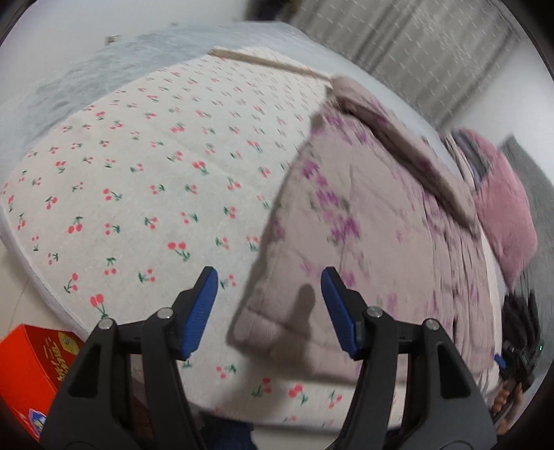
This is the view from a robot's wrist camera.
**Question:** Which one is farther, camera-wise: the spot at pixel (329,340) or the spot at pixel (379,190)?
**Answer:** The spot at pixel (379,190), I'd say.

**Question:** Depth-wise, which is further back, the spot at pixel (97,185) or the spot at pixel (243,174)?
**Answer:** My answer is the spot at pixel (243,174).

**Question:** Range to the spot at pixel (427,276)?
**Answer:** About 195 millimetres from the camera.

**Question:** how far away is the spot at pixel (158,253) from the spot at pixel (243,174)
**Answer:** ~111 millimetres

**Question:** which is deeper the spot at pixel (158,253) or the spot at pixel (202,363)
**Answer:** It's the spot at pixel (158,253).

**Question:** How far off is the spot at pixel (329,340) from the spot at pixel (427,276)?
**Answer:** Approximately 156 millimetres.

